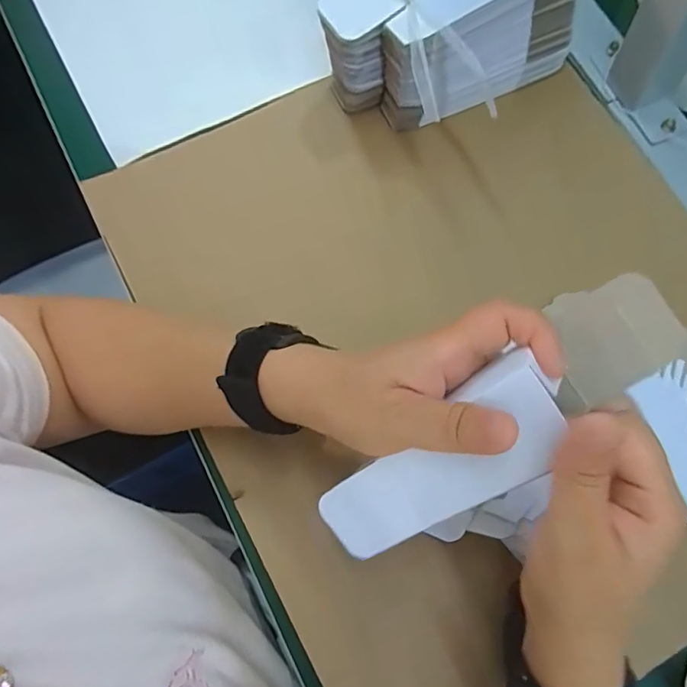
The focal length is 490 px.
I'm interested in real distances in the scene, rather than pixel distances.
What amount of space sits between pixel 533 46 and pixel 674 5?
94 millimetres

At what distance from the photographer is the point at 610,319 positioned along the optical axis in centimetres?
19.1

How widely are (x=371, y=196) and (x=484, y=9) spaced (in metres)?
0.14

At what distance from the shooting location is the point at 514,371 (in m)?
0.18

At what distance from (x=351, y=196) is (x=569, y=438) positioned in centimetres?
30.6

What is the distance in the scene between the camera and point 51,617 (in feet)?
0.59

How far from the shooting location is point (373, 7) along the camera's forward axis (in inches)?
13.83

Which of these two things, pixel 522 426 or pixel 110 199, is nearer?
pixel 522 426

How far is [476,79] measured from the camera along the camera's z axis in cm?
38.8

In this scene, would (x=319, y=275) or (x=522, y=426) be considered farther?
(x=319, y=275)

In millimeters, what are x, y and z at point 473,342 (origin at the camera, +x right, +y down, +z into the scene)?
(56, 1, 199)

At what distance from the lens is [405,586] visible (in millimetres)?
295

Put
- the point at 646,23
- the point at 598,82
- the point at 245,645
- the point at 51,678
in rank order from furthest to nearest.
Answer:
the point at 598,82 > the point at 646,23 > the point at 245,645 > the point at 51,678

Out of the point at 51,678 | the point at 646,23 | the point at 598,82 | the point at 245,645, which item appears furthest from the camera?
the point at 598,82

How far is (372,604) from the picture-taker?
29.1cm

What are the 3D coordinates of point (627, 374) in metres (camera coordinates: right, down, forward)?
(0.120, 0.014, 0.190)

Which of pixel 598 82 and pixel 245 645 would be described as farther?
pixel 598 82

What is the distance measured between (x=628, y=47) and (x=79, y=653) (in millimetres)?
509

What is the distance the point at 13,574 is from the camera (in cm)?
17.9

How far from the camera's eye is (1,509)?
0.644 feet

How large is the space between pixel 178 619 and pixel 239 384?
11.2 centimetres

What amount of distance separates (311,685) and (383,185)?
363 millimetres

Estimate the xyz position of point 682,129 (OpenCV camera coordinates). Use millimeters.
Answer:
(276, -170, 387)
